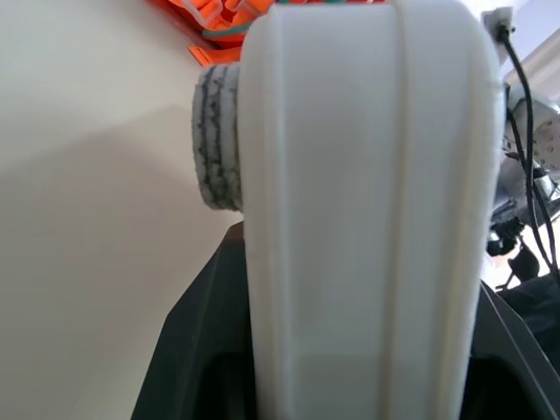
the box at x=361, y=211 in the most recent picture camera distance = 2.3 in
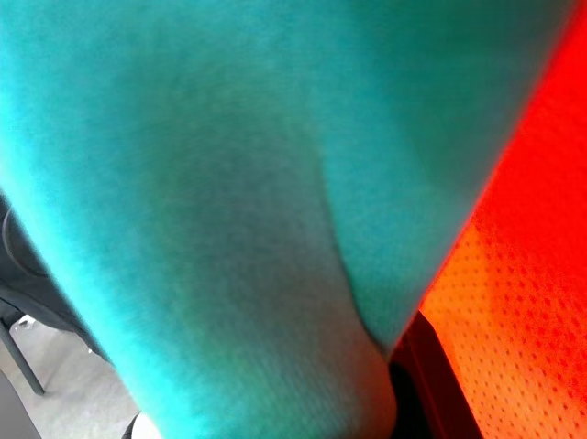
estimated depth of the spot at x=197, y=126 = 1.8 in
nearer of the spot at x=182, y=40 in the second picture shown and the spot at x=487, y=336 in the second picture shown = the spot at x=182, y=40 in the second picture shown
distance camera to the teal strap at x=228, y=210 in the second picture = 1.9 in
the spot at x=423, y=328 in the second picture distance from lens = 2.6 in
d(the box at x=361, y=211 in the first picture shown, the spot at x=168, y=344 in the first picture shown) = 1.4 in
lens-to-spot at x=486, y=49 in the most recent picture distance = 1.9 in
